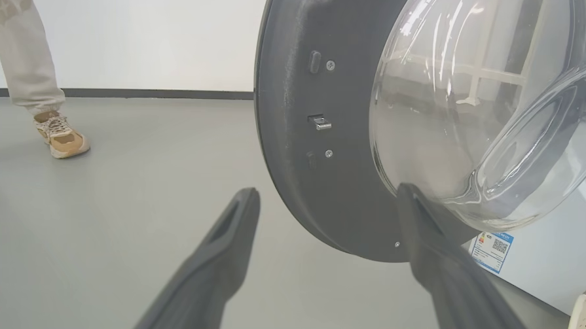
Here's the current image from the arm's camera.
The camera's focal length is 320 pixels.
> I'm wondering how far the spot at (512, 281) is from the spot at (264, 326). Report lengths in cm.
53.9
> Camera-to-spot at (245, 52) range? Report lengths in cm.
150.3
> please estimate depth for the spot at (440, 121)
Report lengths in cm.
27.1
